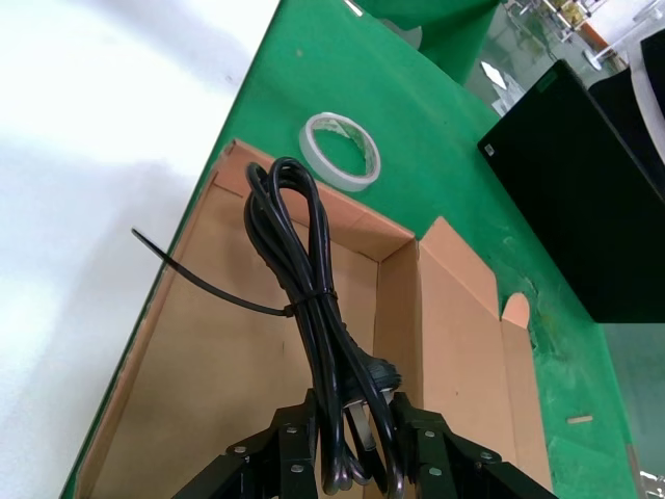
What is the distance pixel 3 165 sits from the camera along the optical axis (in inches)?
9.75

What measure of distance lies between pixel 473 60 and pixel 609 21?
490.2 centimetres

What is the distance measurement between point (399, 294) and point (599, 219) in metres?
0.310

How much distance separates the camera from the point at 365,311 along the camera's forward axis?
0.359 m

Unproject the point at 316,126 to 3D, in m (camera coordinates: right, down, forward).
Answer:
(-0.019, -0.131, 0.423)

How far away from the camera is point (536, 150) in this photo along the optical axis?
0.522 metres

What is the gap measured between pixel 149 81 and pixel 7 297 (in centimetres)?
20.6

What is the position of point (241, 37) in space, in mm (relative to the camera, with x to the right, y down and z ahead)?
(-99, -228, 430)

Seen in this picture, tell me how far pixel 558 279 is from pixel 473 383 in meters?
0.318

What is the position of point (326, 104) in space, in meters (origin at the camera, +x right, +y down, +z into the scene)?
(-0.009, -0.167, 0.459)

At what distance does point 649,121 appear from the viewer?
797mm

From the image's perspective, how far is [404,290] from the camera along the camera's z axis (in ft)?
1.143

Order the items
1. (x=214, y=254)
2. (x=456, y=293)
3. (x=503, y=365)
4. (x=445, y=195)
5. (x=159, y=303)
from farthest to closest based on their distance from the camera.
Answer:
(x=445, y=195) > (x=503, y=365) > (x=456, y=293) > (x=214, y=254) > (x=159, y=303)

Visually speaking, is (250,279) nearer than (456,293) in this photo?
Yes

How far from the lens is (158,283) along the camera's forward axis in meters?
0.252

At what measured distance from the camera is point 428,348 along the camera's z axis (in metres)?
0.314

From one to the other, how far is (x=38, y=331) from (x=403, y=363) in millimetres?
237

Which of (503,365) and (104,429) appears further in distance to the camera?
(503,365)

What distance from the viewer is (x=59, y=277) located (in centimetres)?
23.8

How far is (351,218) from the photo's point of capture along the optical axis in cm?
34.8

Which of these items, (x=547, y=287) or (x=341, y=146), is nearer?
(x=341, y=146)

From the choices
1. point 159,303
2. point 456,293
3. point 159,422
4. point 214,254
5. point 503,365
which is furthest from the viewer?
point 503,365

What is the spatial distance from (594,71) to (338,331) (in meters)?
6.134
